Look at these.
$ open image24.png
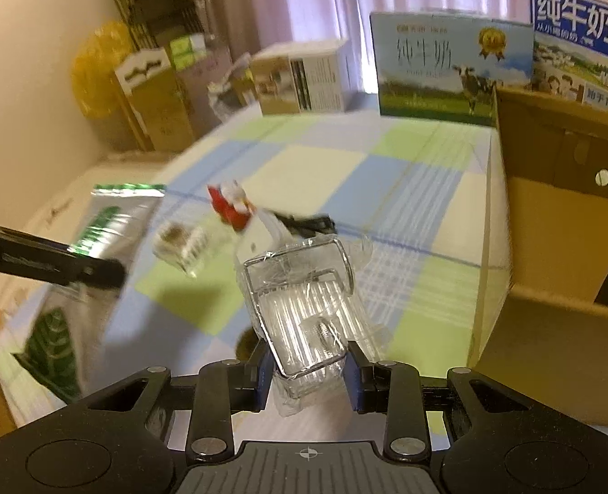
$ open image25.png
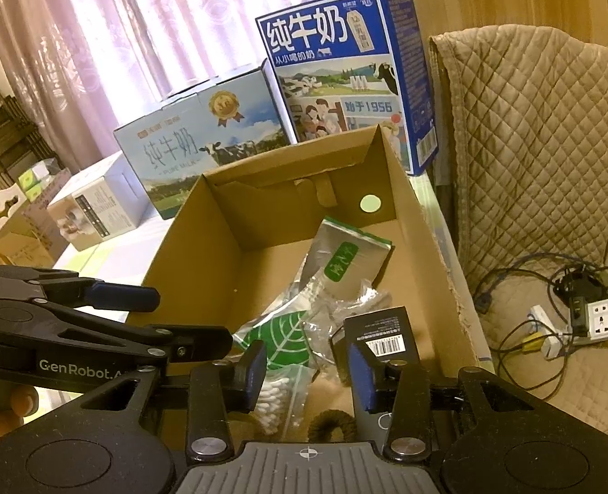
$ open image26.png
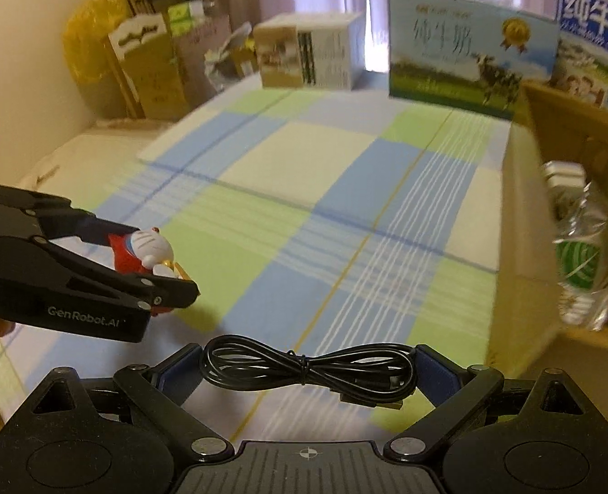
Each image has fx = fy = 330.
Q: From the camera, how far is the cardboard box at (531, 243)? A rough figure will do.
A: roughly 7 inches
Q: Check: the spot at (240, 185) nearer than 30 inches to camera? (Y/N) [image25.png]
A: Y
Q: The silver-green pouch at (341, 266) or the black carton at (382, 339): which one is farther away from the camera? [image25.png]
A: the silver-green pouch
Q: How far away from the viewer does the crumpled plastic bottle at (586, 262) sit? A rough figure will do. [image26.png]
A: roughly 9 inches
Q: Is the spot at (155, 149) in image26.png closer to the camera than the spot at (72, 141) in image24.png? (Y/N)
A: Y
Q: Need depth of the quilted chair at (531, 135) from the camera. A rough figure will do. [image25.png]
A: roughly 19 inches
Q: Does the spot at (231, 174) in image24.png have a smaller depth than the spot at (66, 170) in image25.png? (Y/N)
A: Y
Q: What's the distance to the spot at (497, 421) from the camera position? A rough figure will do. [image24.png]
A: roughly 2 inches
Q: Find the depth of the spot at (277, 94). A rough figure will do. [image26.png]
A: roughly 23 inches
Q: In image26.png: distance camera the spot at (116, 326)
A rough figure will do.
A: roughly 5 inches
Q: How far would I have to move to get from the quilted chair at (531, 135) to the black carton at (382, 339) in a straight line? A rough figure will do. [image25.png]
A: roughly 20 inches
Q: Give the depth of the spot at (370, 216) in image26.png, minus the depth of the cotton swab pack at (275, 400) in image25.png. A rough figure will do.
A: 4 inches
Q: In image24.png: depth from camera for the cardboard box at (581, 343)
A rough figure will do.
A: roughly 5 inches
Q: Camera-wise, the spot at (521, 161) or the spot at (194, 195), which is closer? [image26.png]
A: the spot at (521, 161)
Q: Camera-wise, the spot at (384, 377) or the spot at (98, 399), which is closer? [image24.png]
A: the spot at (98, 399)
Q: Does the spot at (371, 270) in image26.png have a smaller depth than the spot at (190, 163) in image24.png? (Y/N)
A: Y
